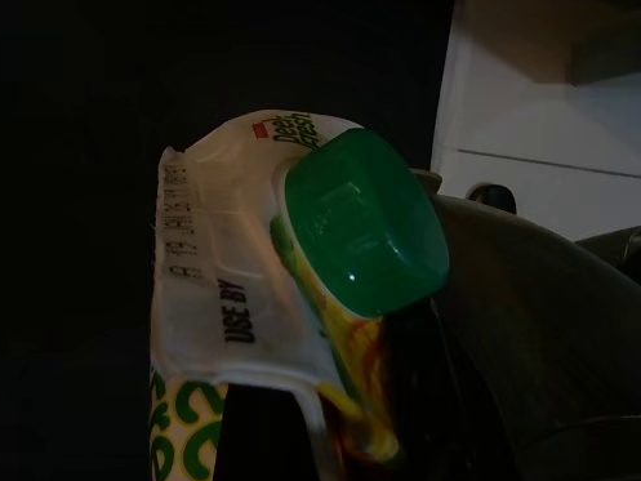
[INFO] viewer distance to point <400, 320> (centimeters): 8
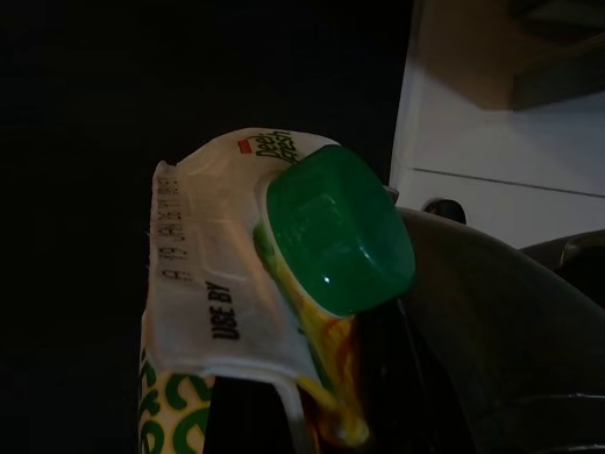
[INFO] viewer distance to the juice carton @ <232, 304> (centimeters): 6
